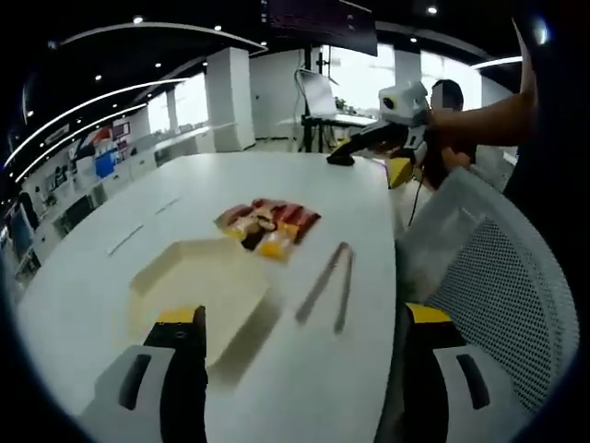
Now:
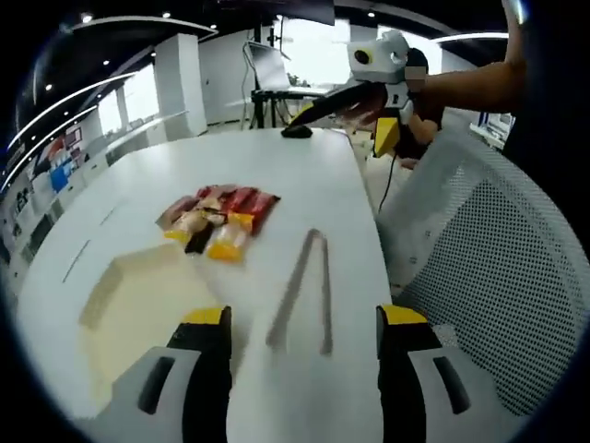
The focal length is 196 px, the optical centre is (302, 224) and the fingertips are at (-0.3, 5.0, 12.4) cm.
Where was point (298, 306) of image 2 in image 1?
[322, 295]
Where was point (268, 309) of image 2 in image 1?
[300, 295]
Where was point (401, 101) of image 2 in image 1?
[417, 142]
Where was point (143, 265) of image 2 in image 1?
[202, 251]
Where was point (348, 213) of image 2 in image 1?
[373, 233]
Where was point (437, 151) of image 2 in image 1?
[448, 186]
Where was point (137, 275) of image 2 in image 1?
[195, 258]
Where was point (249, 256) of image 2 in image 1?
[291, 257]
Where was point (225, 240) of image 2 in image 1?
[273, 243]
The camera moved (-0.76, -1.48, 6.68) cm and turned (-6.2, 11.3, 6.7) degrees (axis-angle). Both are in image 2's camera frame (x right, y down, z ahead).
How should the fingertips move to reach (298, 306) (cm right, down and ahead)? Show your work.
Same point in image 1: (322, 295)
Lens distortion: small
Corrected for the turn = (322, 295) rotated by (6.2, -11.3, -6.7) degrees = (290, 271)
Parallax in y = 271 - 306 = -35 px
Pixels from centre = 271 - 224 = 47 px
Depth = (focal length * move down - pixels from centre * move ahead) / parallax = (196 * (-1.48) - 47 * 6.68) / (-35) = (-290.08 - 313.96) / (-35) = -604.04 / (-35) = 17.3 cm
Right of the camera ~ -0.4 cm
Down from the camera ~ 7.7 cm
From the fingertips = (right, down, depth) - fingertips = (-0.4, 7.7, 17.3) - (-0.3, 5.0, 12.4) = (-0.1, 2.7, 4.9) cm
If I closed now, would that point be between the fingertips? no
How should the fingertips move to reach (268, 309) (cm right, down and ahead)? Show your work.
Same point in image 1: (300, 295)
Lens distortion: too large to triangulate
Estimated depth ~ 17.1 cm
Right of the camera ~ -3.2 cm
Down from the camera ~ 8.1 cm
From the fingertips = (right, down, depth) - fingertips = (-3.2, 8.1, 17.1) - (-0.3, 5.0, 12.4) = (-2.9, 3.1, 4.7) cm
If I closed now, would that point be between the fingertips? no
